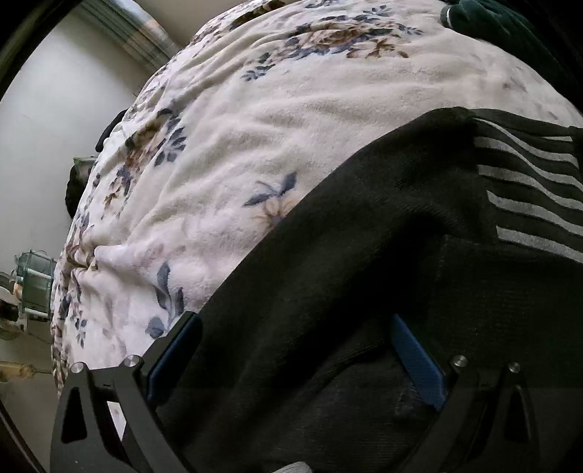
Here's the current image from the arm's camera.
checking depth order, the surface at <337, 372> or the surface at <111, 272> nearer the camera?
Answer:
The nearer one is the surface at <337, 372>.
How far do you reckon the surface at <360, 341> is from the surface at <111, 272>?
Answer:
Somewhere around 255 mm.
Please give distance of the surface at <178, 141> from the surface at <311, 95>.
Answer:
Close to 154 mm.
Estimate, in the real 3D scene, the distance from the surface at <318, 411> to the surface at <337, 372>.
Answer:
21 mm
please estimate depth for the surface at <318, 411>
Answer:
78 mm, roughly.
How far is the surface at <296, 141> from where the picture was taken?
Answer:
Looks like 150 mm.
